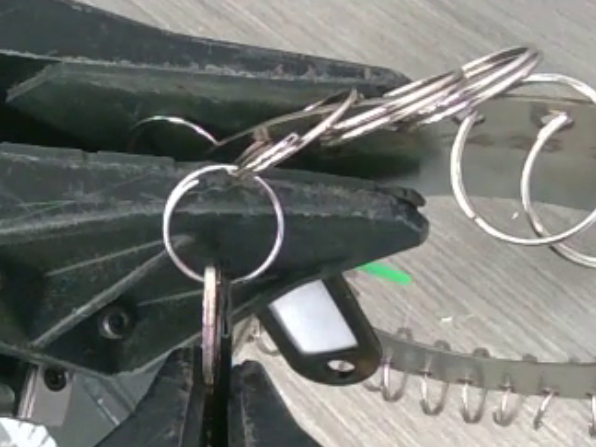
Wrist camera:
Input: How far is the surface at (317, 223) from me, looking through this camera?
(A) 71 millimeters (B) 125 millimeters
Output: B
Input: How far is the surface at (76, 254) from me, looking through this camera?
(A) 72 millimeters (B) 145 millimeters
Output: B
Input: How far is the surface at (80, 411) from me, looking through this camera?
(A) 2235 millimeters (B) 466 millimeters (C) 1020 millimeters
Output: B
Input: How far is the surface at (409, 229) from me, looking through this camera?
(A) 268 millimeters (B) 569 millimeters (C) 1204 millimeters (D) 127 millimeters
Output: D
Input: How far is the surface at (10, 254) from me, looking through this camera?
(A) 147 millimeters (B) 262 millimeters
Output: A
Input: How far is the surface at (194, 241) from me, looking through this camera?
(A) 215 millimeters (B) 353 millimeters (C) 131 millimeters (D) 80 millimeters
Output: C
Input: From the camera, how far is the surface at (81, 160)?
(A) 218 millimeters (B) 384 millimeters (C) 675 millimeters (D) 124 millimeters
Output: D
